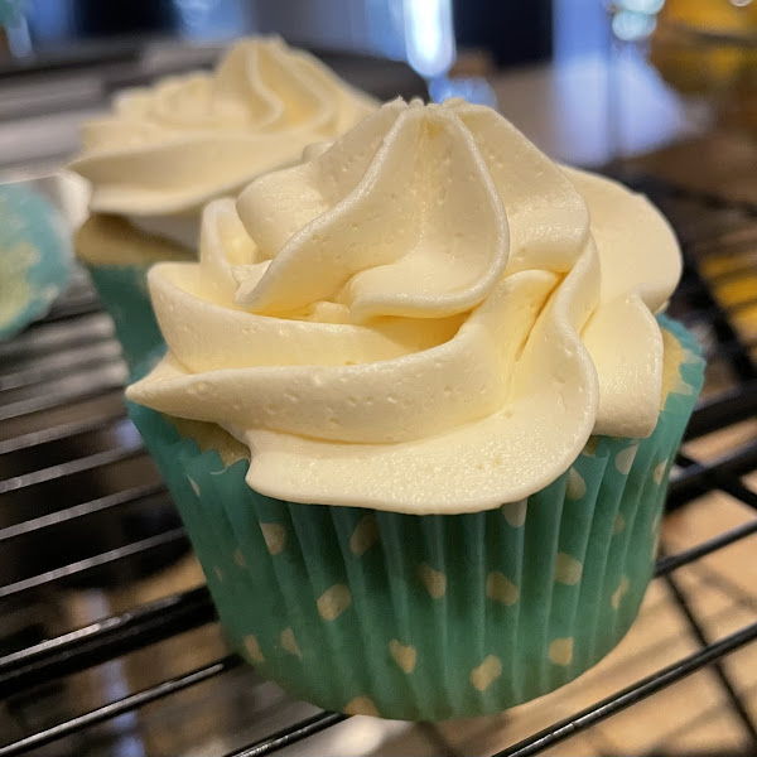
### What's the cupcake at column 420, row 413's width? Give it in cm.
Best guess: 7.0 centimeters.

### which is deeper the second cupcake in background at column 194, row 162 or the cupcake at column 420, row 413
The second cupcake in background is farther.

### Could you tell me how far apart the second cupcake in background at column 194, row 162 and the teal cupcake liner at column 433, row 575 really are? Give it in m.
About 0.117 meters.

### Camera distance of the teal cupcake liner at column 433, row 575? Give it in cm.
Approximately 16.1 centimeters.

